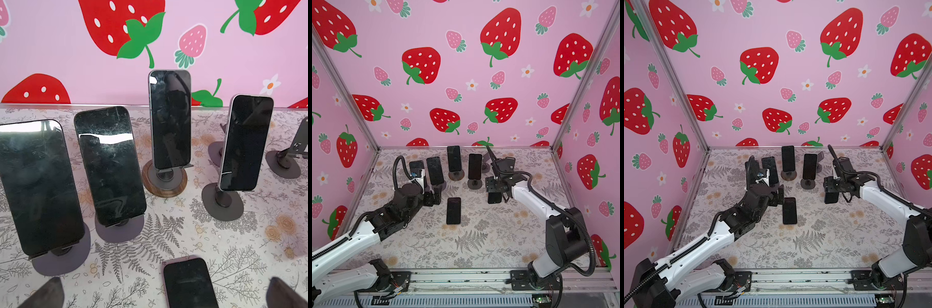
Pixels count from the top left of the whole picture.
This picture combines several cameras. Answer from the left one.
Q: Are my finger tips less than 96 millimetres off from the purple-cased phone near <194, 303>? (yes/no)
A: No.
